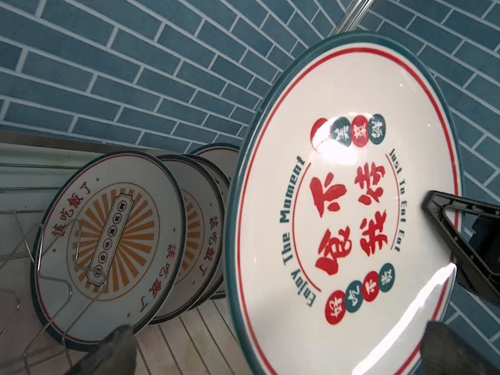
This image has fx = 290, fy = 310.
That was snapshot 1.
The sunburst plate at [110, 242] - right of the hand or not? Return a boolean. False
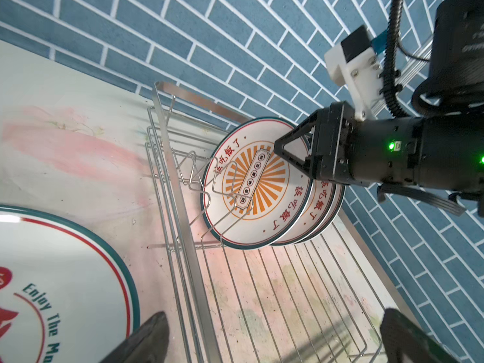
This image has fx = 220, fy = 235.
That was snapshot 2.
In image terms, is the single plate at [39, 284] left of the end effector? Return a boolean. True
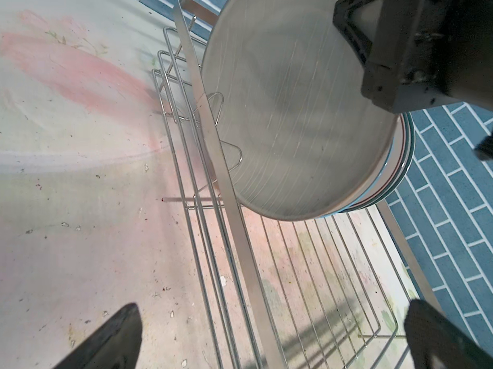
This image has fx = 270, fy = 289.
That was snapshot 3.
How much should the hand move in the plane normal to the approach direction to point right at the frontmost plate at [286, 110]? Right: 1.4 cm and up: 1.6 cm
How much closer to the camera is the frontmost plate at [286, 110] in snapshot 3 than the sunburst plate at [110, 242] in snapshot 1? 7.5 cm
